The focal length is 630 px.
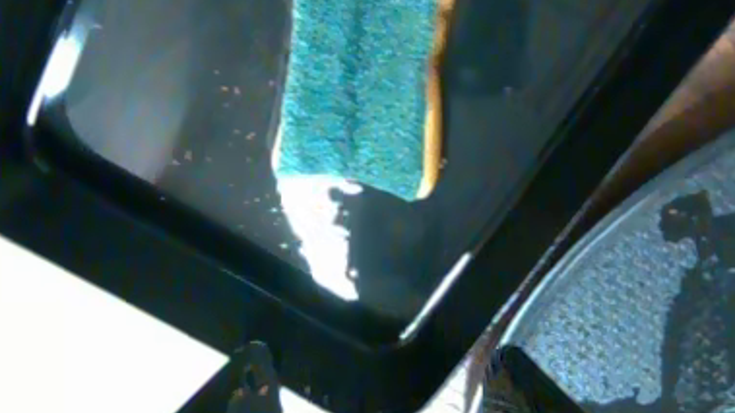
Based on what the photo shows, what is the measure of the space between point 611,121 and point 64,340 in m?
0.249

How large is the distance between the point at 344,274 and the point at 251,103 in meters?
0.076

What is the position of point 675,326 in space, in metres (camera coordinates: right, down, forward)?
(0.118, 0.046, 0.242)

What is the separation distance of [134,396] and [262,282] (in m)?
0.096

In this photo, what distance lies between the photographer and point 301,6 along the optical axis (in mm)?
187

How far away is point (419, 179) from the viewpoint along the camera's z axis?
209 mm

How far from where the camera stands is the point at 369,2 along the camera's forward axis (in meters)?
0.188

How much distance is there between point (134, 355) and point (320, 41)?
17.7 centimetres

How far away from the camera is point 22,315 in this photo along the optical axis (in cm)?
28.7

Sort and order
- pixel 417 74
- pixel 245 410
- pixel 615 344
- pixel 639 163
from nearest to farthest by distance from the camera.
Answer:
1. pixel 245 410
2. pixel 417 74
3. pixel 639 163
4. pixel 615 344

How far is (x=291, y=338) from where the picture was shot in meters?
0.247

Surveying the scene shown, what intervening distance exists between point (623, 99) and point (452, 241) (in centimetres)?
8.1

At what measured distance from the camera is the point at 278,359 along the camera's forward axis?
0.237 metres

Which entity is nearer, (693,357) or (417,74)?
(417,74)

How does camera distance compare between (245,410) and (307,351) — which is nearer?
(245,410)

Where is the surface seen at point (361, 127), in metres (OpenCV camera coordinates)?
(-0.002, -0.026, 0.203)

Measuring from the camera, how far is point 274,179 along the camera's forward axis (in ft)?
0.789

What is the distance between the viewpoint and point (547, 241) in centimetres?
20.2

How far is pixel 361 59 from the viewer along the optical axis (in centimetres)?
19.5

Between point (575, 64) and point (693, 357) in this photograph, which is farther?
point (693, 357)

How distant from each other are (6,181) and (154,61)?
2.70 inches

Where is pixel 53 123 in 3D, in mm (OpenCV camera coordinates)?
(-120, -32, 239)

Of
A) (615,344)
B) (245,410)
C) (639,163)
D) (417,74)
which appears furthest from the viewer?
(615,344)
